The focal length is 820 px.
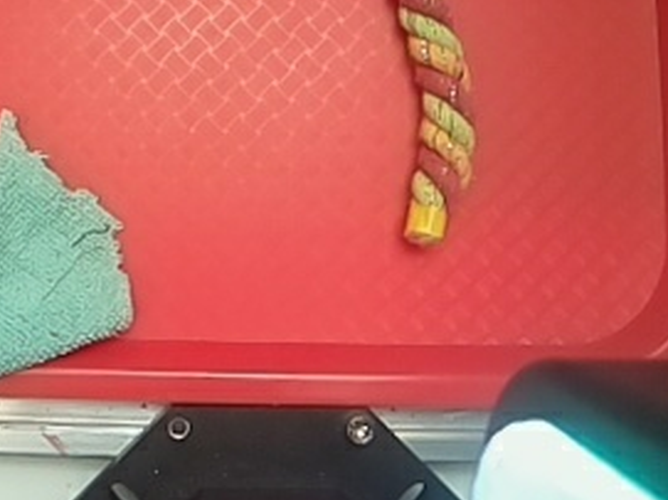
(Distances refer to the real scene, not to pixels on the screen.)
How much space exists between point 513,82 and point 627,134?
4.5cm

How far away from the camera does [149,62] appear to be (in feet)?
0.94

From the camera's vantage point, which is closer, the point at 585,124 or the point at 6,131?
the point at 6,131

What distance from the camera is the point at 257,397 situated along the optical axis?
0.930 ft

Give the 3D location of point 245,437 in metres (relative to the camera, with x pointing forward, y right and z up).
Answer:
(0.285, -0.029, -0.064)

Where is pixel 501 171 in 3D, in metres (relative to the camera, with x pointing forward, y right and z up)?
(0.309, 0.060, 0.028)

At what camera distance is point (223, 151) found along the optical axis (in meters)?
0.29

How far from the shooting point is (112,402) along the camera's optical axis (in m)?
0.29

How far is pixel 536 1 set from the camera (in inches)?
12.21

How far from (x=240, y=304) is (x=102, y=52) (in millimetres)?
104

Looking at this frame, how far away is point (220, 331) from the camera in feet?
0.96

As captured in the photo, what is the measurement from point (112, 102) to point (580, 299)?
0.18 meters

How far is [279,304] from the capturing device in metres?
0.30

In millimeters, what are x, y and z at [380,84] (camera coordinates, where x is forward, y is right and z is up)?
(301, 18, 59)

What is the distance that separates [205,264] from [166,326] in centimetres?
2.6

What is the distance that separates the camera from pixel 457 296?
12.09 inches

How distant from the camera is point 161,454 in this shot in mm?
281

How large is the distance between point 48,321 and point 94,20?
0.11 m

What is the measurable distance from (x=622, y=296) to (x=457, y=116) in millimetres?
90
